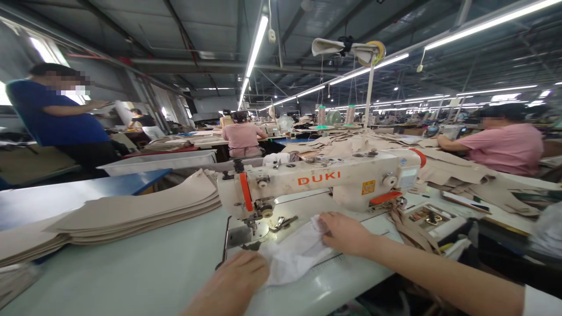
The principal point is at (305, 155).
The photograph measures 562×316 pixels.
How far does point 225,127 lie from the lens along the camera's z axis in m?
1.606

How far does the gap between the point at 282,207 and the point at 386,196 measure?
315 millimetres

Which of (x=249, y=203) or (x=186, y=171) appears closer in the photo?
(x=249, y=203)

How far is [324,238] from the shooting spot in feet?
1.028

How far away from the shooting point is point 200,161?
1.171 m

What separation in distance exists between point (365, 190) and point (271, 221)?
28.6cm

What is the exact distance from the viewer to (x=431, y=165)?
0.703 metres

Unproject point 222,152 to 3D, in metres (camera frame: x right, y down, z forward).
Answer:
(-1.179, -0.063, 2.006)

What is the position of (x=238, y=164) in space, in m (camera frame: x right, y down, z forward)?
(-0.140, 0.025, 0.294)

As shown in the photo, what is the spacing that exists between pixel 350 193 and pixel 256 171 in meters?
0.277

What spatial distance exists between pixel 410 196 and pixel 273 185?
493 mm

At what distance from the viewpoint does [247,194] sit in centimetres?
24.2

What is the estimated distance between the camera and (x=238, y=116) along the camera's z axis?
1529mm

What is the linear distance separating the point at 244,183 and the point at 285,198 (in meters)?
0.318

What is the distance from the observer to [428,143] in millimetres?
1300

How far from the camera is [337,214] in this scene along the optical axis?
33.7cm

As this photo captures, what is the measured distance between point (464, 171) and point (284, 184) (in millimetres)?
847

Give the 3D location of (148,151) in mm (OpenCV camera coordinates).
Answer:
(-1734, -62, 1557)

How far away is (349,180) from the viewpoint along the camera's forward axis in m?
0.361
